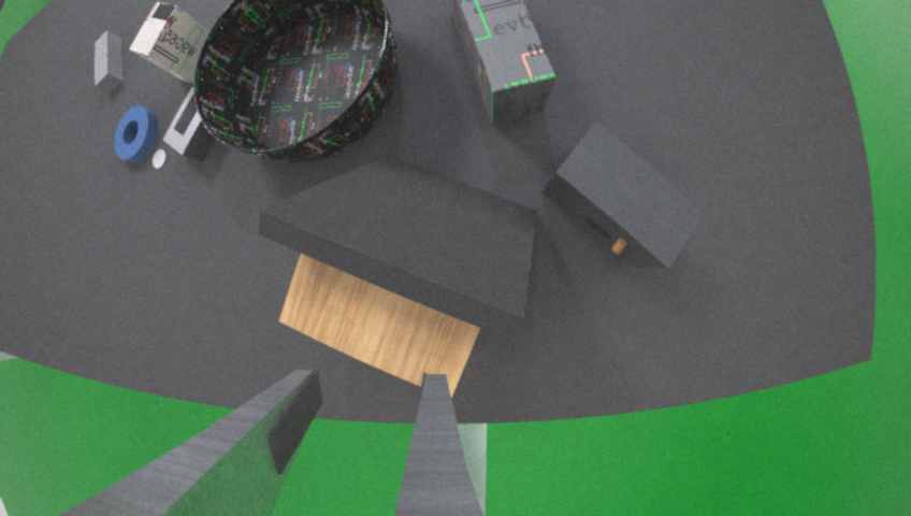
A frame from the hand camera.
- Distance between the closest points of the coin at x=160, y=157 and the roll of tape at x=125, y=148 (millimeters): 13
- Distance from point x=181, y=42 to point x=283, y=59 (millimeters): 122
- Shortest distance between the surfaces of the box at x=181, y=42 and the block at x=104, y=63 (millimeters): 135
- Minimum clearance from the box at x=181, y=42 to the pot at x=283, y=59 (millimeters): 60
